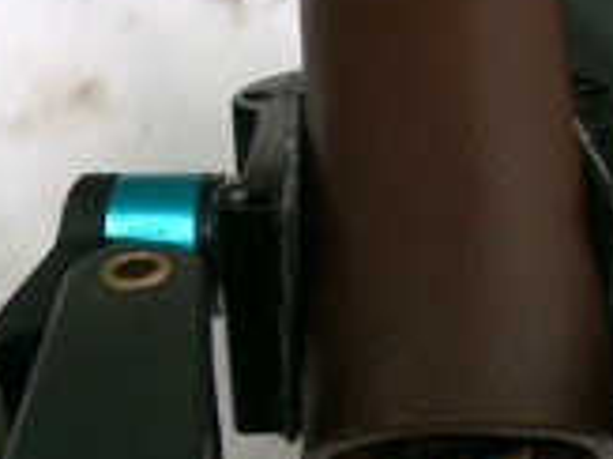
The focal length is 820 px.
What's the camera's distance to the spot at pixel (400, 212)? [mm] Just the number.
84

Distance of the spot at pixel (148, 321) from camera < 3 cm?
no

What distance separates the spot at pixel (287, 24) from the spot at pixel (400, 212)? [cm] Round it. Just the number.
15

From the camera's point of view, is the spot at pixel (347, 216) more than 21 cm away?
no

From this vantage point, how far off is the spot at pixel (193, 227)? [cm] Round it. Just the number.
9

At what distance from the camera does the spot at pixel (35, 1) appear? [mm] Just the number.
223

